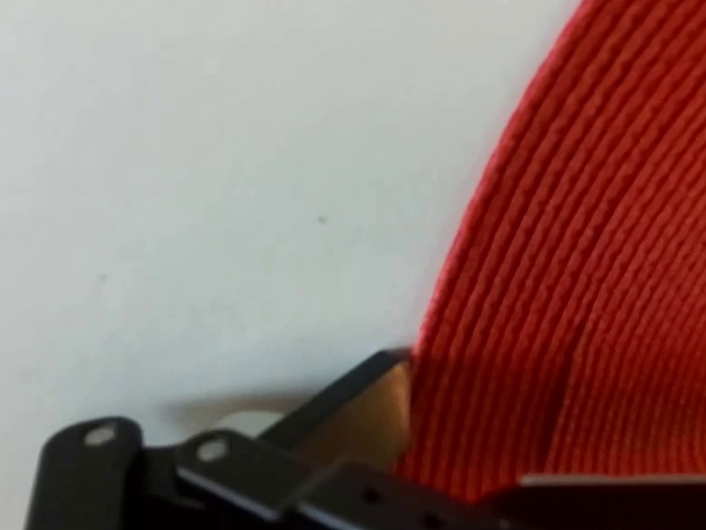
<question>What is the distance between the camera and the surface at 0,494? In centimeters, please. No need to be exact.</question>
<answer>12</answer>
<question>What is the distance between the camera and the surface at 282,415? In centimeters, please. No need to be exact.</question>
<answer>11</answer>
<question>Tell me how far into the scene the surface at 25,204 sits, measured from the camera. In centimeters, please. No need to be exact.</question>
<answer>10</answer>
<question>The surface at 335,105 — depth? In centimeters, please. No need to be exact.</question>
<answer>11</answer>
<question>How far into the scene is the surface at 531,199, counting from the camera? In centimeters, please. No need to be exact.</question>
<answer>13</answer>
<question>What's the distance to the surface at 437,270 from the camera position? In centimeters, please. No need to be exact.</question>
<answer>13</answer>
<question>What is the Euclidean distance between the surface at 335,105 and the surface at 0,494? In centimeters, please. No need to be exact.</question>
<answer>9</answer>
